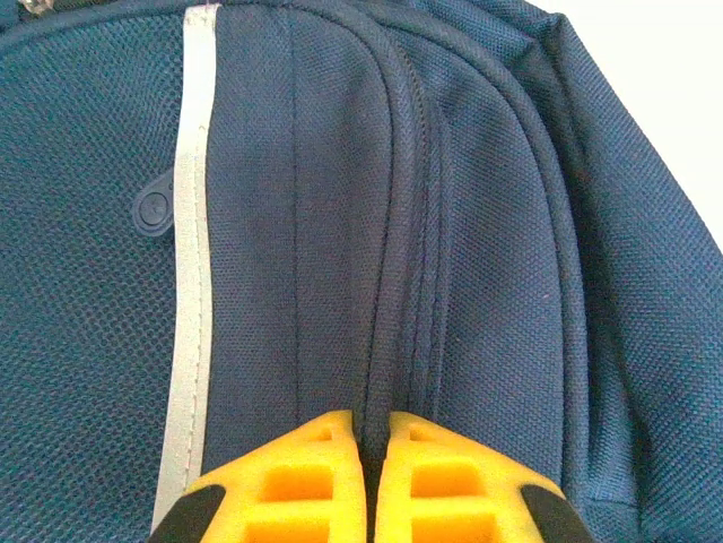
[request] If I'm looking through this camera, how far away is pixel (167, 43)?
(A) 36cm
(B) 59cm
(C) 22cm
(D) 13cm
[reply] D
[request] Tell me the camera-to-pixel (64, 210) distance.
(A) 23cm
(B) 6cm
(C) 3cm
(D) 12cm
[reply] D
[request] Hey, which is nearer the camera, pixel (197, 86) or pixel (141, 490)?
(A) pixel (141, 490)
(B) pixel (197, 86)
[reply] A
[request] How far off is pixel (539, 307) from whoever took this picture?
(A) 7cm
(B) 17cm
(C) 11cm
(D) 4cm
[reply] C
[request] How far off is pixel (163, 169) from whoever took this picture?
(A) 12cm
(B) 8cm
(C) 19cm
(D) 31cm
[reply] A
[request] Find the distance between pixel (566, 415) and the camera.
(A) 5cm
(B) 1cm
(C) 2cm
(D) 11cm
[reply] D
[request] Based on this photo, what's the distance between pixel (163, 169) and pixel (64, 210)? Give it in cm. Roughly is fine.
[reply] 3cm.
